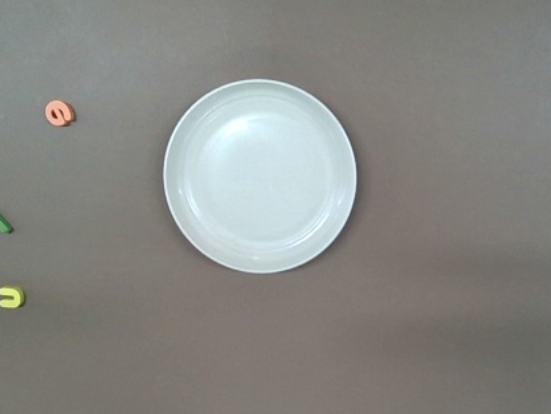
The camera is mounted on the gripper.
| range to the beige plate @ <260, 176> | 557mm |
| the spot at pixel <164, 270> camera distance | 585mm |
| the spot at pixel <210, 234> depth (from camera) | 565mm |
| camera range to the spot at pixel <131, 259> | 586mm |
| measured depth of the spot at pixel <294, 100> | 533mm |
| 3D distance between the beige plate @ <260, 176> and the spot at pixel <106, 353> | 278mm |
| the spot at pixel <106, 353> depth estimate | 604mm |
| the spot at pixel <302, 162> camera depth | 551mm |
